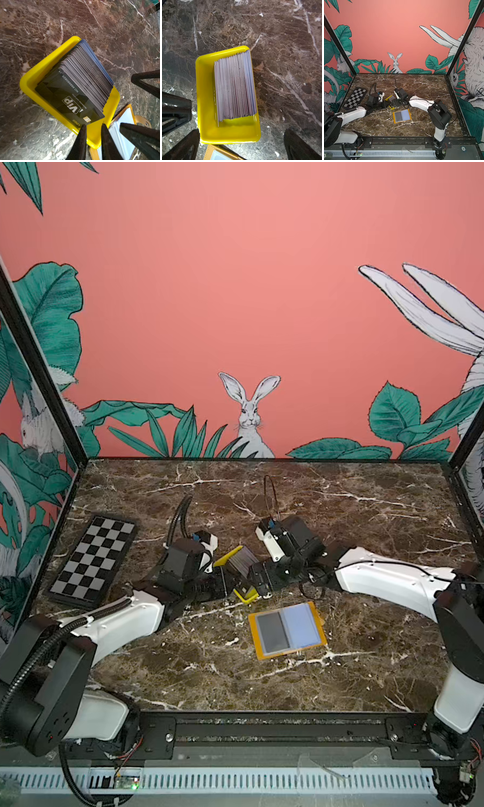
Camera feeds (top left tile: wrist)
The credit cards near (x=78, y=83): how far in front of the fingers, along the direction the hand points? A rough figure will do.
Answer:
0.04 metres
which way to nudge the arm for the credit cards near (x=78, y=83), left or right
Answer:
Left
